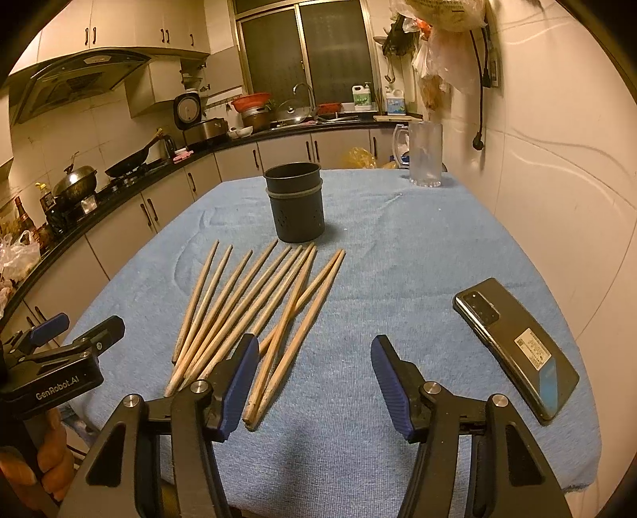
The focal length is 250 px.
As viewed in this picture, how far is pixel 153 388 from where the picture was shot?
0.178m

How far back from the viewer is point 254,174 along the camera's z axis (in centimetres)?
156.9

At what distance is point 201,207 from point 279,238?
1.054 ft

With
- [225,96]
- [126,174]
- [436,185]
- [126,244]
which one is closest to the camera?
[436,185]

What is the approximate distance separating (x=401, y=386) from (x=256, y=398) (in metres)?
0.126

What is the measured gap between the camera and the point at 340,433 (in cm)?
14.3

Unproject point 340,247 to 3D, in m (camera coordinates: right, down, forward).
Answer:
(0.035, -0.037, 0.324)

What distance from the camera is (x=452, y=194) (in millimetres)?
442

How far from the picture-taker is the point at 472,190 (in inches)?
26.85

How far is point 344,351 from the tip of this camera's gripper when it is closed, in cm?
8.0

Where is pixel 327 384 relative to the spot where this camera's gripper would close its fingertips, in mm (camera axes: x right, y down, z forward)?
(9, 48, 47)

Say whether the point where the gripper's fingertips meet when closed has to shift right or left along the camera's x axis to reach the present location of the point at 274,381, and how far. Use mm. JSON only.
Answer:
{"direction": "left", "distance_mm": 32}

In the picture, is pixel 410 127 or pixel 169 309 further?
pixel 410 127

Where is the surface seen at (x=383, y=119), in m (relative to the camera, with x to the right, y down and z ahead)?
(0.407, -0.913, 1.178)

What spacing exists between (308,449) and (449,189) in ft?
1.806

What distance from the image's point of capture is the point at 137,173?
108.9 centimetres

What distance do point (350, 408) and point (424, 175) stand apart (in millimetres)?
505

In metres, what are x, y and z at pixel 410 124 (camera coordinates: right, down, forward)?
(0.209, -0.329, 0.430)

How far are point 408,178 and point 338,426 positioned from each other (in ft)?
1.837

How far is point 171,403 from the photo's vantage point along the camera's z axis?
0.206ft

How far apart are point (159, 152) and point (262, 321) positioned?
203.0 centimetres

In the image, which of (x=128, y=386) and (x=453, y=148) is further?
(x=453, y=148)

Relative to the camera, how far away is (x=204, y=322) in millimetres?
246

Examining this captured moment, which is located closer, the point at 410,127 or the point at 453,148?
the point at 410,127

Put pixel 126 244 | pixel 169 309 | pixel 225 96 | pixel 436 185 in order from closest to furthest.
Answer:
pixel 169 309 → pixel 436 185 → pixel 126 244 → pixel 225 96

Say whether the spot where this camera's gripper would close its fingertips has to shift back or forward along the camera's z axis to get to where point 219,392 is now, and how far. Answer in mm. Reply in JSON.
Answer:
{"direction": "back", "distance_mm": 56}

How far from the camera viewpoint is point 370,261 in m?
0.293
